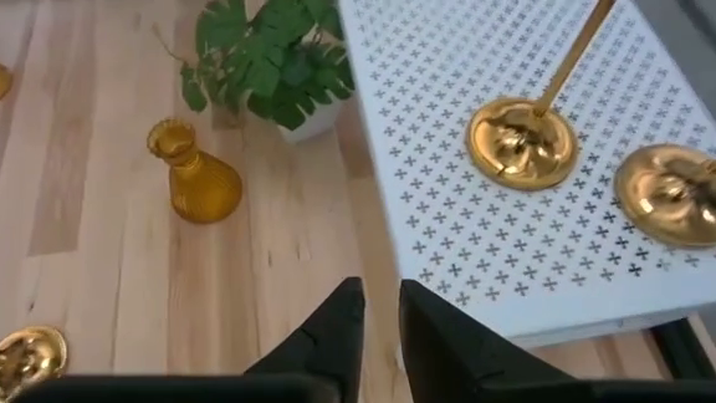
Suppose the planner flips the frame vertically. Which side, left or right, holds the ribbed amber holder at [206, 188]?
Left.

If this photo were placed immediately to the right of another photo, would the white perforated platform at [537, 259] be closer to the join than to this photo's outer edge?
No.

